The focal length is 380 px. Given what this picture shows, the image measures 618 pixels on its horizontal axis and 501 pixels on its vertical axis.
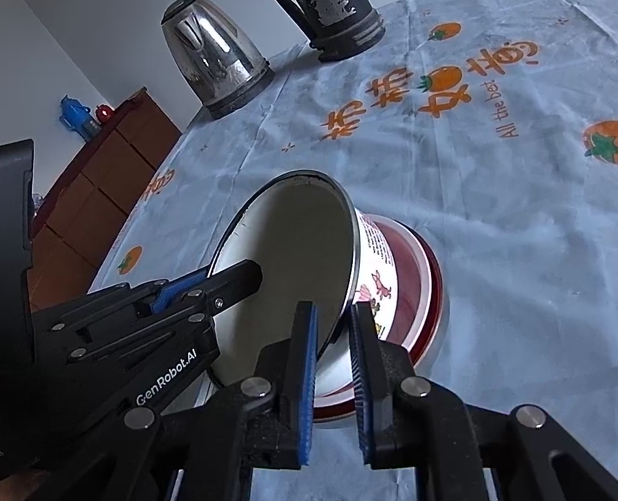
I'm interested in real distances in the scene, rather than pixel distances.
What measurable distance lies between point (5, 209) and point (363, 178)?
0.314 meters

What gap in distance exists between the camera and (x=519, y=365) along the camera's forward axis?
18.3cm

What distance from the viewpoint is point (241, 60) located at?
65.8 cm

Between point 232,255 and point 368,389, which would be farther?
point 232,255

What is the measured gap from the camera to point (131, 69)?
7.221 ft

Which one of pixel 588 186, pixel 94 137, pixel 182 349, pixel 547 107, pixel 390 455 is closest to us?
pixel 390 455

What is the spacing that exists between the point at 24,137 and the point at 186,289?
8.762 feet

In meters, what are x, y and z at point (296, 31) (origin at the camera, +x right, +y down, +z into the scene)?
(-0.082, -1.176, 1.791)

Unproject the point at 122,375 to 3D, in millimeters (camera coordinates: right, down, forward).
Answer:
(-62, 43, 110)

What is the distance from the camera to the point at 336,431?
22.0 cm

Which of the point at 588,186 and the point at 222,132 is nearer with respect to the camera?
the point at 588,186

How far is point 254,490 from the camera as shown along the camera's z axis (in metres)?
0.219

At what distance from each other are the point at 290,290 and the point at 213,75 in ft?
2.030

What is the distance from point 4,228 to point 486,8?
629mm

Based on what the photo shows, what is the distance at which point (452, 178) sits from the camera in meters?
0.294

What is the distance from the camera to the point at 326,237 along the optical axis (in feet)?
0.543

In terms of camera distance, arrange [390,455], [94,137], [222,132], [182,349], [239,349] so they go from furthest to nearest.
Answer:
[94,137] > [222,132] > [239,349] > [182,349] > [390,455]

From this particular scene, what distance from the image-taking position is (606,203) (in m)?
0.199

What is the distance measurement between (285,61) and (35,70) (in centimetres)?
244.1

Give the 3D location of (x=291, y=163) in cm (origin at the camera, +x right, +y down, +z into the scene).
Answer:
(-2.2, -10.5, 44.7)

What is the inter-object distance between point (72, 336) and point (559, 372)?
0.798ft

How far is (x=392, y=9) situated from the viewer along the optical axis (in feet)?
2.097

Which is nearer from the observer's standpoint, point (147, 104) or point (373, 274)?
point (373, 274)
